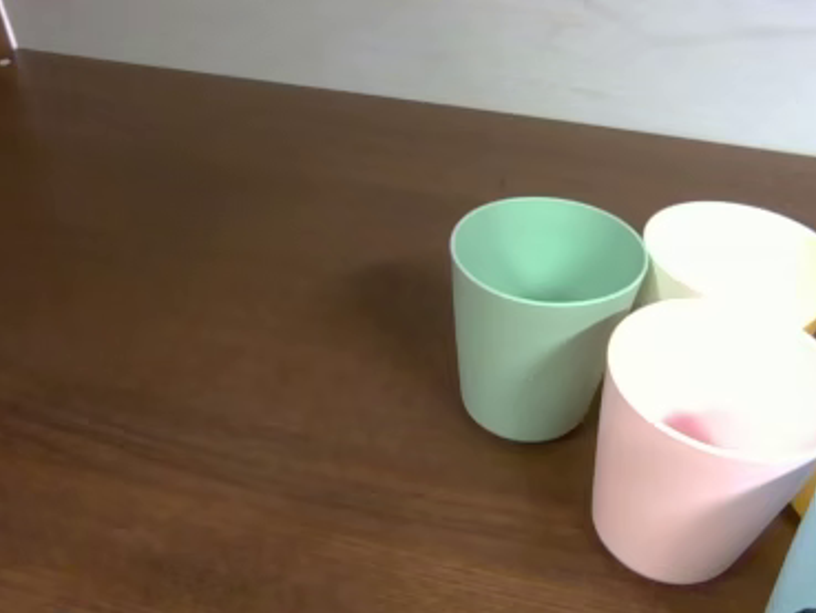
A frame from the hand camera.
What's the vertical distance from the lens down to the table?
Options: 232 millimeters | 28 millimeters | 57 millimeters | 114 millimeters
232 millimeters
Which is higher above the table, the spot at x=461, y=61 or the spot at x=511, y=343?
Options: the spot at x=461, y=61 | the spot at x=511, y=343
the spot at x=511, y=343
